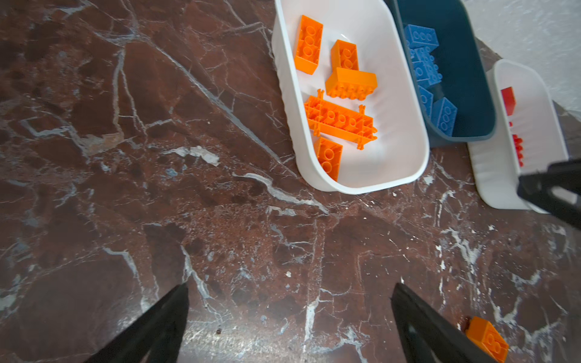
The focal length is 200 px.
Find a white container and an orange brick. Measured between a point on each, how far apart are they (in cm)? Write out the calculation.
White container: at (390, 164), depth: about 28.4 cm
Orange brick: at (307, 44), depth: about 26.6 cm
Offset in the image plane: about 18.6 cm
Depth offset = 28.4 - 26.6 = 1.8 cm
Straight-line distance = sqrt(offset in the image plane^2 + depth offset^2) = sqrt(18.6^2 + 1.8^2) = 18.7 cm
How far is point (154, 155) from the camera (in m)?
0.21
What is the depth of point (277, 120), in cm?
26.0
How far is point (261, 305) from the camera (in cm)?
21.5
